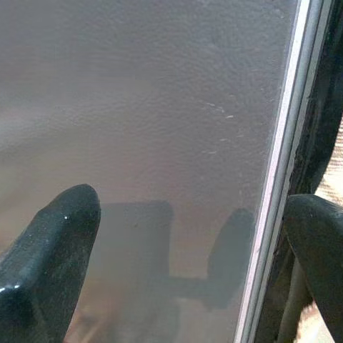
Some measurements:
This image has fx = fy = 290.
Operator: how far away is the steel panel seen at (156, 107) from the camera in this shot
Robot: approx. 6.1 inches
Operator: Identify whichever of the spot at pixel (256, 113) and the spot at pixel (178, 197) lies farther from the camera.
Robot: the spot at pixel (178, 197)
Operator: Find the distance between the spot at pixel (285, 210) and the camera.
Robot: approx. 4.1 inches
Operator: Tell me how far into the scene the spot at pixel (273, 153) sits, measured from the camera.
Robot: approx. 5.2 inches
Operator: The spot at pixel (186, 260) and the spot at pixel (84, 57): which is further from the camera?
Robot: the spot at pixel (186, 260)
Operator: distance from camera to the spot at pixel (39, 244)?
Robot: approx. 2.5 inches
